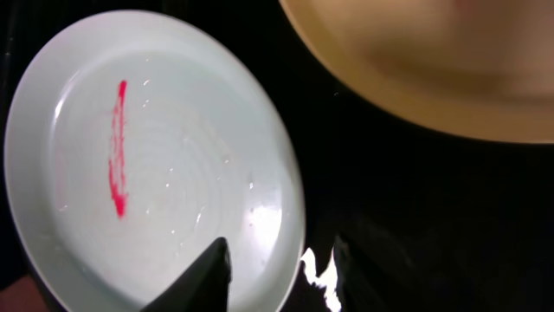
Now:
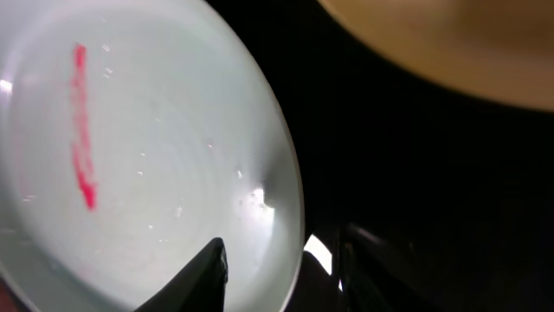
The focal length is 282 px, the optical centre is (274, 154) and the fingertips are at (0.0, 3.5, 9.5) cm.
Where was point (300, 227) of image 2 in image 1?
[302, 230]
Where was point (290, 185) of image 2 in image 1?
[294, 196]
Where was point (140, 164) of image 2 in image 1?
[167, 177]
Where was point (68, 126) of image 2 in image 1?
[107, 146]
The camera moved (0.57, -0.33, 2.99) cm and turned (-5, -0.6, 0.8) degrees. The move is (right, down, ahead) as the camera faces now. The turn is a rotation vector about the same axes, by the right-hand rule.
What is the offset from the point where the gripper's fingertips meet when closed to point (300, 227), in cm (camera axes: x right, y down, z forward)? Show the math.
Same point in image 1: (302, 230)
Lens distortion: small
Corrected for the turn = (302, 230) rotated by (5, 0.6, -0.8) degrees = (305, 204)
Shift in y = 204 - 227 = -23 px
Pixels from centre = 204 - 154 = 50 px
Depth = (focal length · move down - pixels from centre · move ahead) / shift = (282 · (-0.33) - 50 · 2.99) / (-23) = (-93.06 - 149.5) / (-23) = -242.56 / (-23) = 10.5 cm
Right of the camera = (x - centre x) · depth / focal length = (300 - 274) · 10.5 / 282 = 1.0 cm
Down from the camera = (y - centre y) · depth / focal length = (227 - 154) · 10.5 / 282 = 2.7 cm
From the fingertips = (right, down, depth) - fingertips = (1.0, 2.7, 10.5) - (0.0, 3.5, 9.5) = (1.0, -0.8, 1.0) cm
Between the fingers? maybe
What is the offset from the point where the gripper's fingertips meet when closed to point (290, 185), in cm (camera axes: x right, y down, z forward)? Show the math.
Same point in image 1: (294, 196)
Lens distortion: small
Corrected for the turn = (294, 196) rotated by (5, 0.6, -0.8) degrees = (297, 171)
Shift in y = 171 - 185 = -14 px
Pixels from centre = 171 - 154 = 17 px
Depth = (focal length · move down - pixels from centre · move ahead) / shift = (282 · (-0.33) - 17 · 2.99) / (-14) = (-93.06 - 50.83) / (-14) = -143.89 / (-14) = 10.3 cm
Right of the camera = (x - centre x) · depth / focal length = (290 - 274) · 10.3 / 282 = 0.6 cm
Down from the camera = (y - centre y) · depth / focal length = (185 - 154) · 10.3 / 282 = 1.1 cm
From the fingertips = (right, down, depth) - fingertips = (0.6, 1.1, 10.3) - (0.0, 3.5, 9.5) = (0.6, -2.4, 0.8) cm
Between the fingers? no
